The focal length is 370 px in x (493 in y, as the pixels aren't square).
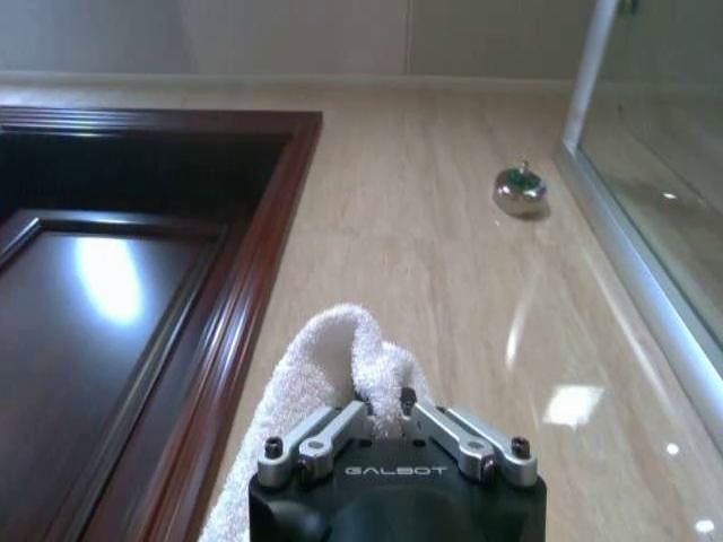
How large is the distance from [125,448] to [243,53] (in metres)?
0.826

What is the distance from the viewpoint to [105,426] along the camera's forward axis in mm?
510

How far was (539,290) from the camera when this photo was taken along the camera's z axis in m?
0.516

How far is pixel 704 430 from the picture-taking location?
1.239ft

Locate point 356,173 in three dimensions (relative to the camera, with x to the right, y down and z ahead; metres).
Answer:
(-0.017, -0.155, 0.727)

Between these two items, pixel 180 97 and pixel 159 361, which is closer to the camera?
pixel 159 361

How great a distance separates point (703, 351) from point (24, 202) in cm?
128.3

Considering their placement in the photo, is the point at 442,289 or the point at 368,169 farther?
the point at 368,169

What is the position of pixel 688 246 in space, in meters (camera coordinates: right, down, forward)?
(0.411, -0.029, 0.460)

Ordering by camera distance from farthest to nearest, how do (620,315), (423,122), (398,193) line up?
(423,122), (398,193), (620,315)

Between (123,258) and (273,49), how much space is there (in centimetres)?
56.7

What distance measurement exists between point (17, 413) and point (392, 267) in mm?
565

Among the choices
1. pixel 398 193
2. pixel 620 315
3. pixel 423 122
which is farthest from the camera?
pixel 423 122

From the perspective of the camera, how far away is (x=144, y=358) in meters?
0.583

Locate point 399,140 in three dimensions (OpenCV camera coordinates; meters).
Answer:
(0.077, -0.228, 0.814)

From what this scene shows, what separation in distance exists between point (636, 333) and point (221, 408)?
0.510 m

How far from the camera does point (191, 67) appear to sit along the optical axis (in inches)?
40.89

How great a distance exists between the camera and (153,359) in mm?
583

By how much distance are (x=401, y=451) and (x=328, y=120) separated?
825mm

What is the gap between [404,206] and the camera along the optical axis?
2.138ft

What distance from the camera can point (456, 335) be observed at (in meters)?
0.463

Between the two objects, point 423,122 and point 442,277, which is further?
point 423,122

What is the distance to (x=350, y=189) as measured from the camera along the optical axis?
69.1 cm
